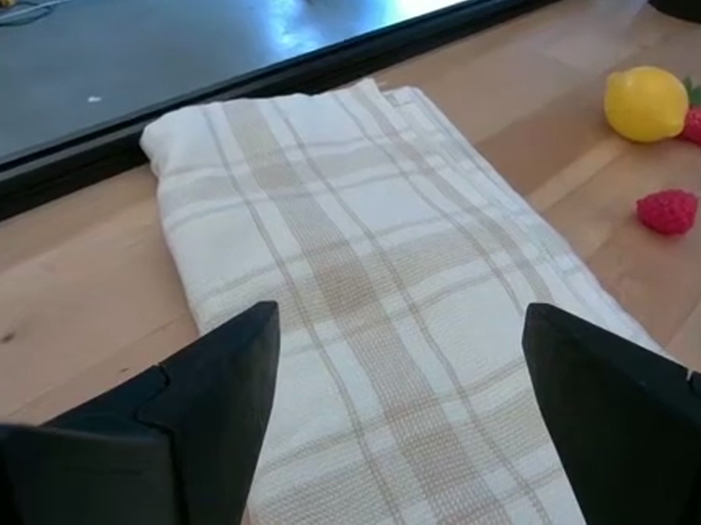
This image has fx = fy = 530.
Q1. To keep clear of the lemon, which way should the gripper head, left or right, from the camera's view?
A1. left

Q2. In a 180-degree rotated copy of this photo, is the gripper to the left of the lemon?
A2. no

